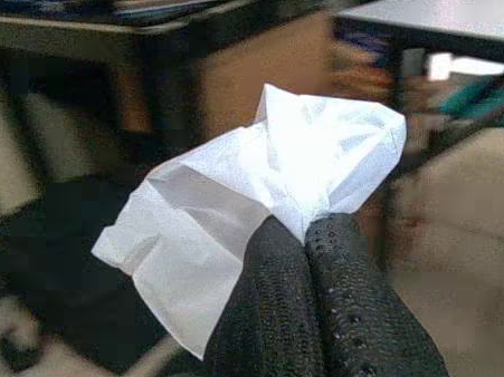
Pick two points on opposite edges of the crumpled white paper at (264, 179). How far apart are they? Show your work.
Physical size ≈ 8.1 cm
Edges: (142, 298), (348, 99)
Size in the image = √((348 - 142)² + (298 - 99)²) = 286 px
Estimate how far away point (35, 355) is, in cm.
89.5
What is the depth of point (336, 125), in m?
0.115
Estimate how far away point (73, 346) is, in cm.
88.6
